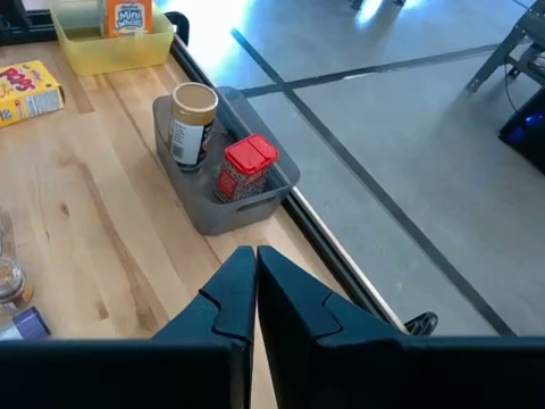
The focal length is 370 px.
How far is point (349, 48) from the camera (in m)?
2.687
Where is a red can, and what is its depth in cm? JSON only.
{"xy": [250, 155], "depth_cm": 46.6}
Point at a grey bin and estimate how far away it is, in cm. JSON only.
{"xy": [218, 216], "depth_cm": 44.5}
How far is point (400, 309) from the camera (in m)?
1.478
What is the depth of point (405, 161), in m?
2.046
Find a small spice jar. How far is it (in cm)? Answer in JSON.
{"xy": [3, 285], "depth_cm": 34.4}
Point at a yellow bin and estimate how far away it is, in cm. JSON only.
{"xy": [97, 55], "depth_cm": 59.8}
